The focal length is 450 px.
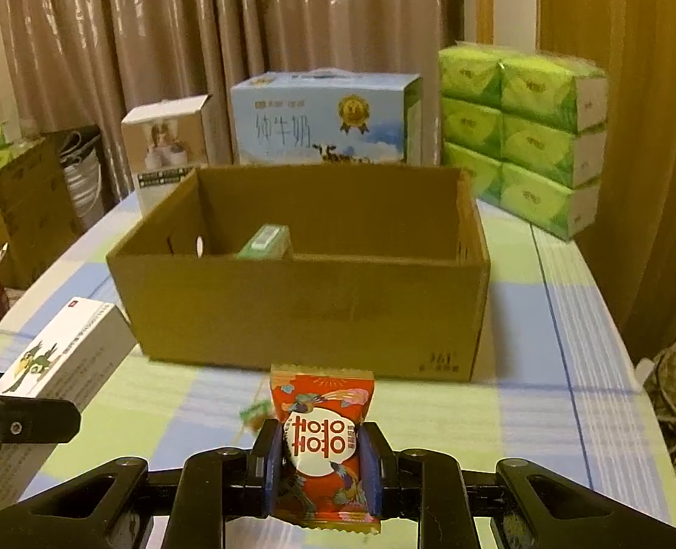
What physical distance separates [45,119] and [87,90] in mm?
328

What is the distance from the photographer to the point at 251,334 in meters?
0.40

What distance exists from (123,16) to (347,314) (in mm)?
1585

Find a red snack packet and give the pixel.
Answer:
(321, 437)

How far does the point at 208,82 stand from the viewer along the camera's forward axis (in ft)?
4.75

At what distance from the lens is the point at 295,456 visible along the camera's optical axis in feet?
0.42

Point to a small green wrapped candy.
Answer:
(254, 411)

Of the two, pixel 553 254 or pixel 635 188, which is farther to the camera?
pixel 635 188

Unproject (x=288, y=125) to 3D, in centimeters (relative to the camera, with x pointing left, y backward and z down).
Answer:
(7.2, -65.5, -22.4)

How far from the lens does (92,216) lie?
155.3 cm

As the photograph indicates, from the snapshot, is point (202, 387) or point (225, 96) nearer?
point (202, 387)

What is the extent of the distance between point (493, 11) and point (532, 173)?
527 mm

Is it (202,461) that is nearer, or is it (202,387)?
(202,461)

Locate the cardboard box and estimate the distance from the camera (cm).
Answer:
[308, 322], 38.2 cm

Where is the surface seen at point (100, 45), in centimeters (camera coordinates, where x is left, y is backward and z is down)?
(85.9, -137.2, -87.7)

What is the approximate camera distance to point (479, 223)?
1.274 feet

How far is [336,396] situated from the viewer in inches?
5.76

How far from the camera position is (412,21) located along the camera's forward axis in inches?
52.13

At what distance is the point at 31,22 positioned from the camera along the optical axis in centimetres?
139.5

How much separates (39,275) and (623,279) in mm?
1545
